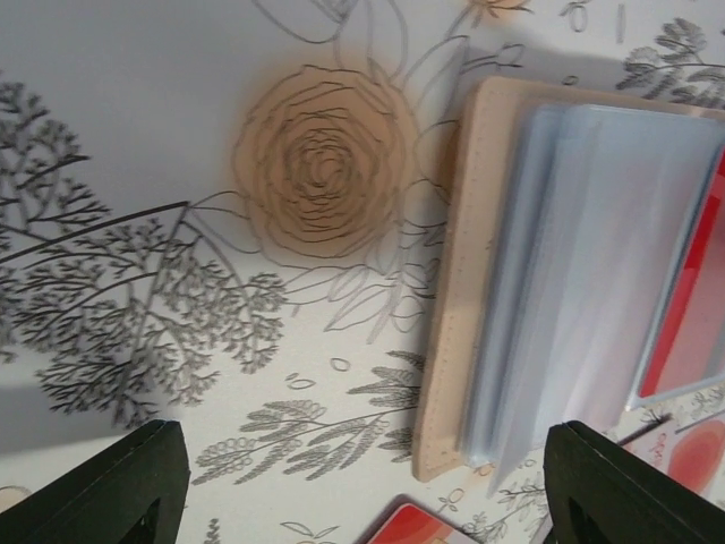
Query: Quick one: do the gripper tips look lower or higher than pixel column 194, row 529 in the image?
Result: higher
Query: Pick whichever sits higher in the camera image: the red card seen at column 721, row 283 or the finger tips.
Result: the red card seen at column 721, row 283
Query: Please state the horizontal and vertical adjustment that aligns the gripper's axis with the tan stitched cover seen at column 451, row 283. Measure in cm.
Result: right 2.0 and up 1.8
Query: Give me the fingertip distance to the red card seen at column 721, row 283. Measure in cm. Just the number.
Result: 14.5
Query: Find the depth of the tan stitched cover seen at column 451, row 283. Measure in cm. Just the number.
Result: 11.9
